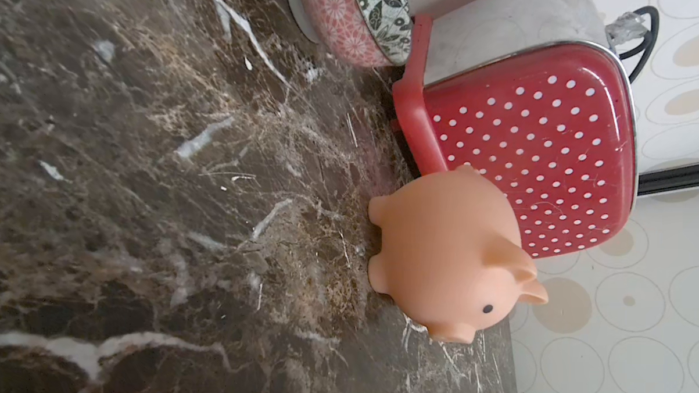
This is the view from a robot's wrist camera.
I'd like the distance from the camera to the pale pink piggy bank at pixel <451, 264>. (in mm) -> 258 mm
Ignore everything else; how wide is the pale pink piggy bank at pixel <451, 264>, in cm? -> 10.9 cm
